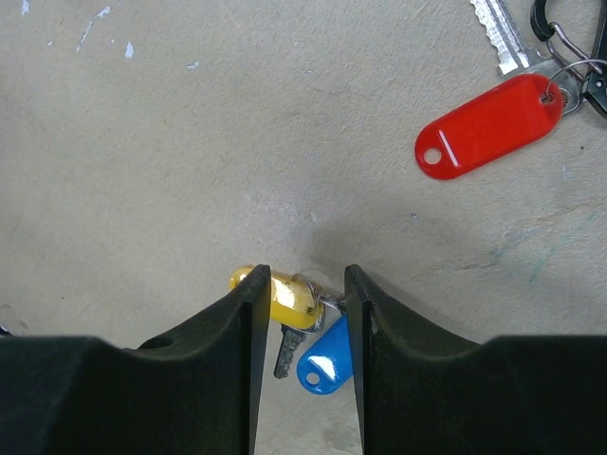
[request] Which word wrongly describes where the blue tag at x=325, y=365 is relative to the red-tagged key at x=510, y=116, right or left?
[reply] Right.
[request] If someone blew on the red-tagged key at x=510, y=116 from the side facing the middle of the photo, which way would it drift in the image, right or left?
[reply] Right.
